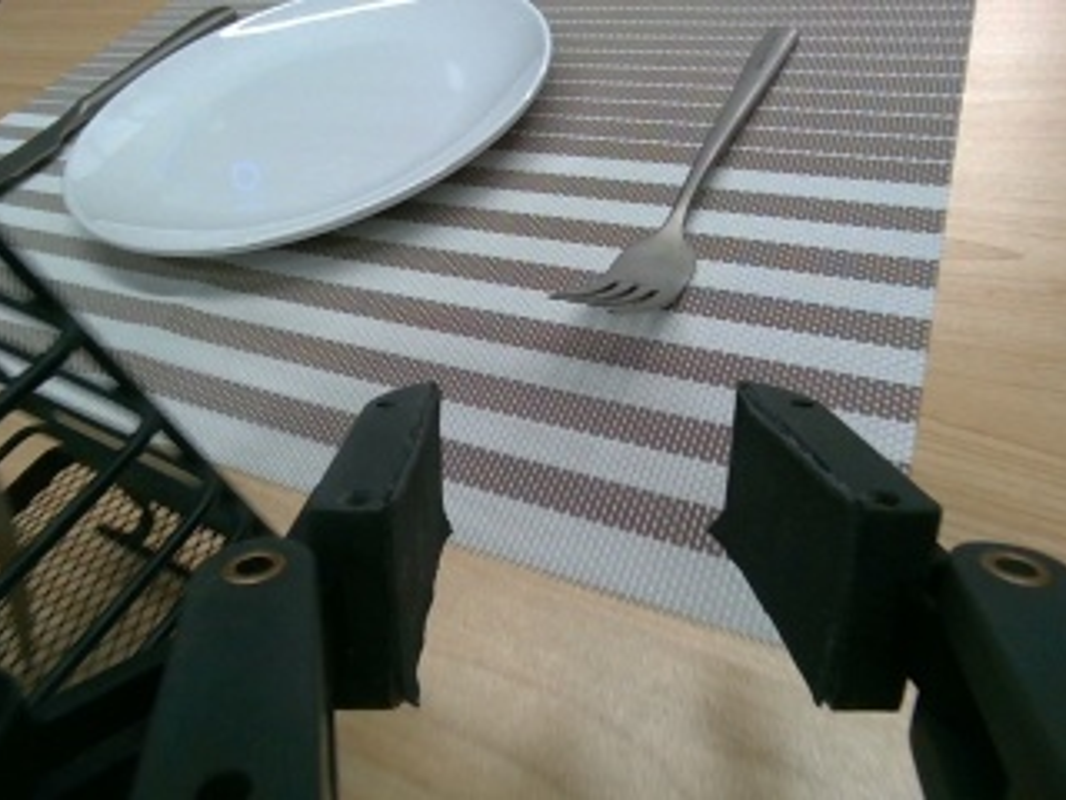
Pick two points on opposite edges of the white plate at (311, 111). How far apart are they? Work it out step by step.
Physical size ~ 19.3 cm
Edge pixels: (68, 196), (549, 36)
Apparent size = sqrt((549 - 68)**2 + (196 - 36)**2) = 507 px
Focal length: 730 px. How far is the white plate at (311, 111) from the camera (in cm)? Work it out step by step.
Distance = focal length * physical size / apparent size = 730 * 19.3 / 507 = 27.8 cm
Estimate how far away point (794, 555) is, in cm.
8.3
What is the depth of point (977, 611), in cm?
6.1
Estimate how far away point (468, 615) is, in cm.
15.4
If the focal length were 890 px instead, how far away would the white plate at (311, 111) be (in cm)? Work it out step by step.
Distance = focal length * physical size / apparent size = 890 * 19.3 / 507 = 33.9 cm
